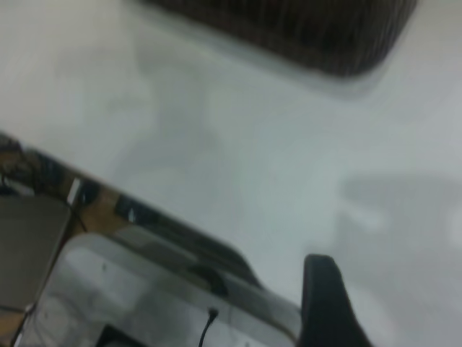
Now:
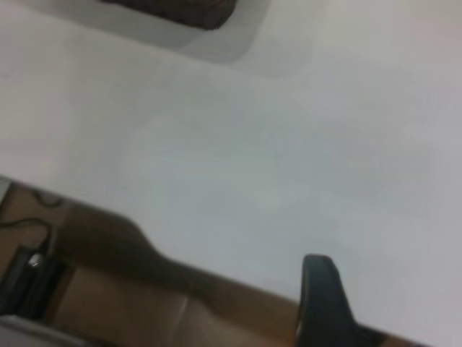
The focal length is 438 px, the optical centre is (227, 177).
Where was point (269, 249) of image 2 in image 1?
[370, 314]
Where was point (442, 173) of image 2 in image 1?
out of view
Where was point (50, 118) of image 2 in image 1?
[170, 149]
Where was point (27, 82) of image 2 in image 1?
[149, 106]
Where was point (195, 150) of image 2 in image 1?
[306, 200]
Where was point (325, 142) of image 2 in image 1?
[451, 210]
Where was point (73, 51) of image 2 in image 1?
[193, 76]
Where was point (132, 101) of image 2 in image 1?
[247, 138]
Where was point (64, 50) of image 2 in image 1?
[184, 73]
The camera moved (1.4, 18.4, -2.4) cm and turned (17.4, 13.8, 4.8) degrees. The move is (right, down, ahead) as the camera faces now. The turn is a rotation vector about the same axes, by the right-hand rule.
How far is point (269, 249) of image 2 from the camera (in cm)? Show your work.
Same point in image 1: (370, 314)
Lens distortion: small
Without the rotation = (370, 314) rotated by (-17.4, -13.8, -4.8) degrees = (289, 458)
Disparity in y = 458 - 249 = 209 px
Pixels from centre = 458 - 177 = 281 px
Depth = (focal length * move down - pixels from centre * move ahead) / disparity = (438 * 18.4 - 281 * (-2.4)) / 209 = (8059.2 - (-674.4)) / 209 = 8733.6 / 209 = 41.8 cm
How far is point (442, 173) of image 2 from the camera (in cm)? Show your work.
Same point in image 1: out of view, so can't triangulate
Depth: about 44.0 cm
